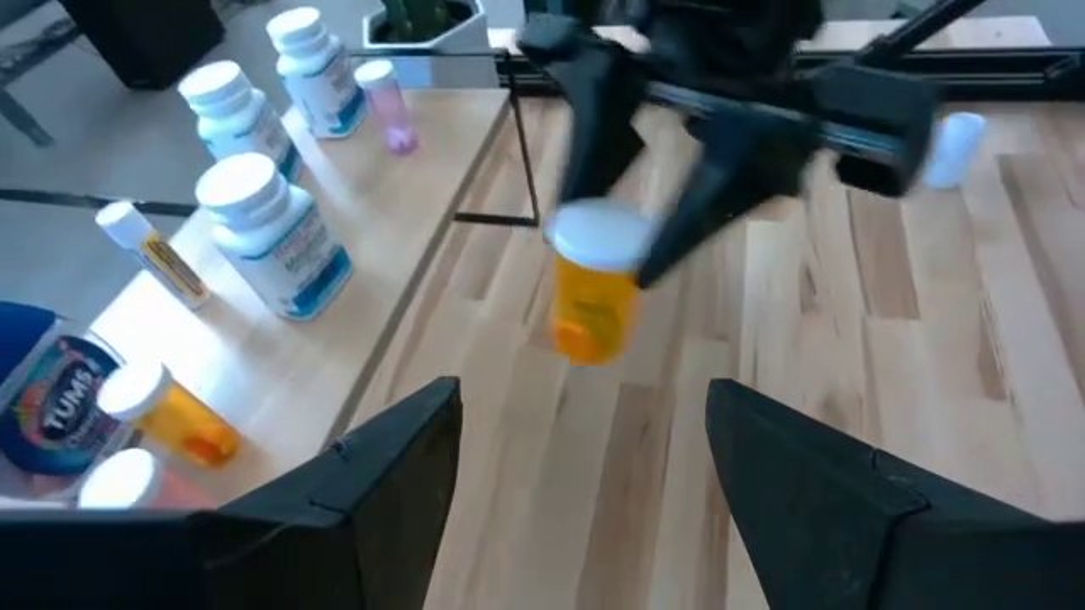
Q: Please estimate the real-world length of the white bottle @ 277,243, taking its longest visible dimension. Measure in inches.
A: 3.6
